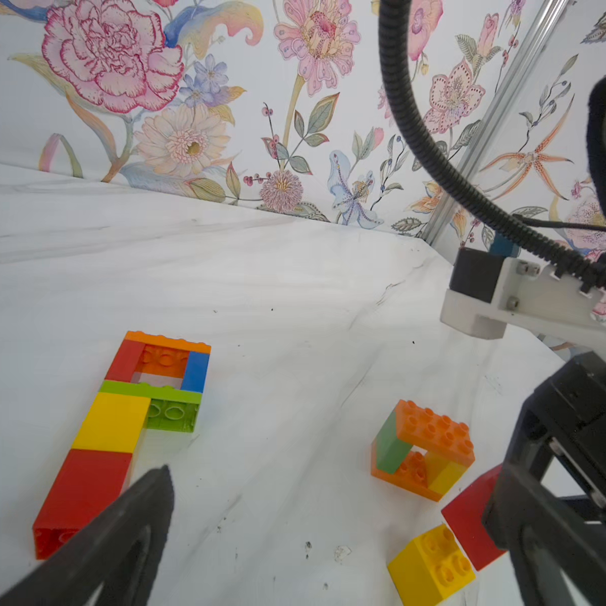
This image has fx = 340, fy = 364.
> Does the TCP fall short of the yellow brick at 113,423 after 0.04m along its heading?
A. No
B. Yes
B
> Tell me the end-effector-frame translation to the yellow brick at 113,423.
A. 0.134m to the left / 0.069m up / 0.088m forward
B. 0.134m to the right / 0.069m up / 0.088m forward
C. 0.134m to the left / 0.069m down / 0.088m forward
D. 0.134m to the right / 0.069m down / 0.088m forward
C
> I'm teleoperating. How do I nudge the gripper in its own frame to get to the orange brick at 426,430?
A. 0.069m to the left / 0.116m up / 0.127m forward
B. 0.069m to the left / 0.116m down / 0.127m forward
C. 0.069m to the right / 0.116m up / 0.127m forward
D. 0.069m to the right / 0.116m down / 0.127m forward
D
